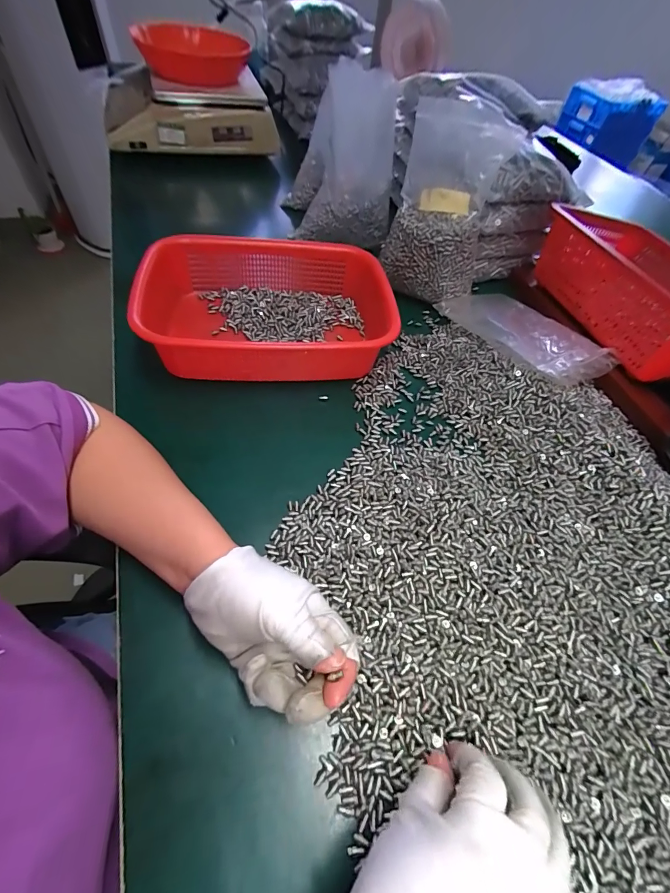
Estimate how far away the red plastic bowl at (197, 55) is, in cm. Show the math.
Edge pixels: (130, 36), (250, 52)
True span ≈ 21.9 cm
Span in pixels = √((250 − 130)² + (52 − 36)²) = 121 px
Focal length ≈ 380 px
Distance = focal length × true span ÷ span in pixels = 380 × 21.9 ÷ 121 = 68.8 cm
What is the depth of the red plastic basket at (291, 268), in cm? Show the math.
Edge pixels: (127, 310), (399, 310)
True span ≈ 33.5 cm
Span in pixels = 399 − 127 = 272 px
Distance = focal length × true span ÷ span in pixels = 380 × 33.5 ÷ 272 = 46.8 cm
